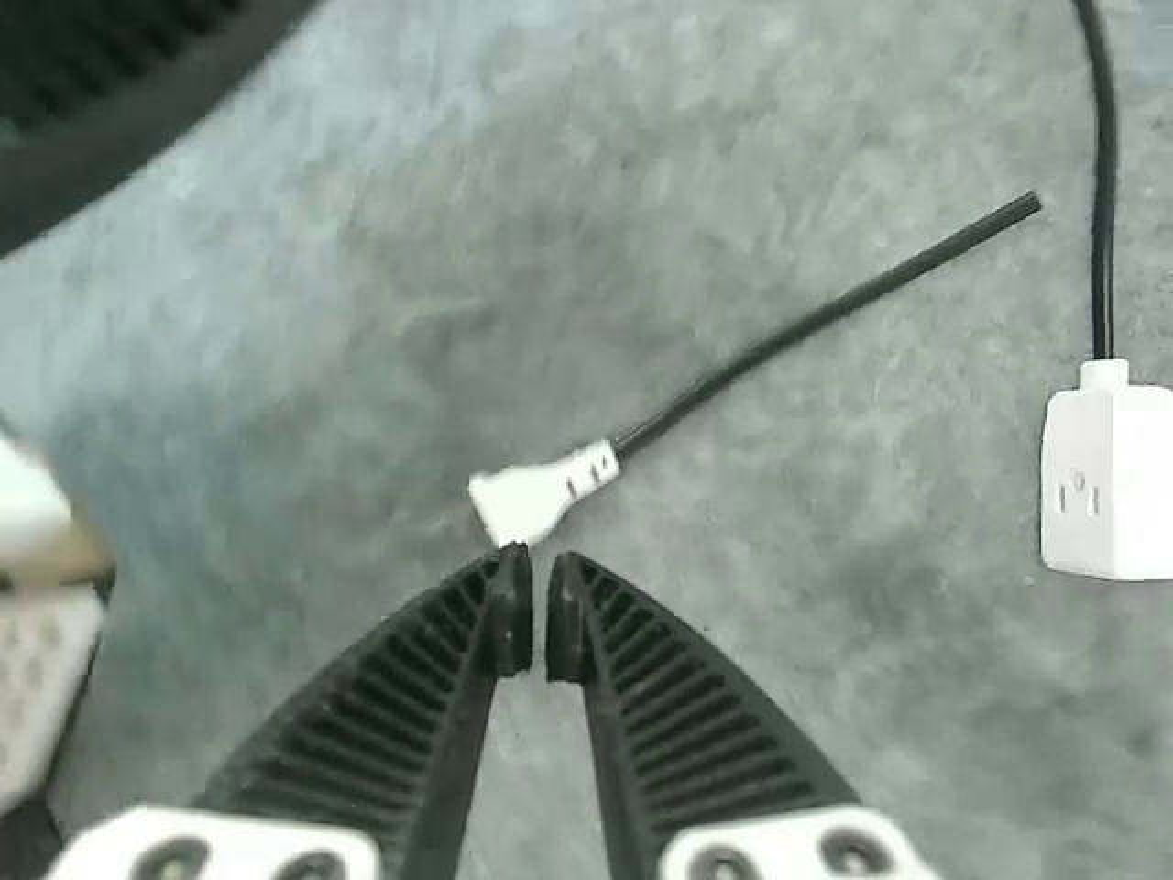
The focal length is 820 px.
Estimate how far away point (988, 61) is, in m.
0.233
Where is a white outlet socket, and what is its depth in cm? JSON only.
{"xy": [1104, 481], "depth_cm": 21.1}
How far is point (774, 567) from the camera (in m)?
0.230
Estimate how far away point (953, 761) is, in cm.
23.2
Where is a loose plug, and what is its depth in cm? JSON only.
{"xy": [536, 497], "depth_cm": 21.7}
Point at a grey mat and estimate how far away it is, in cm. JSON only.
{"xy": [770, 626], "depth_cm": 23.0}
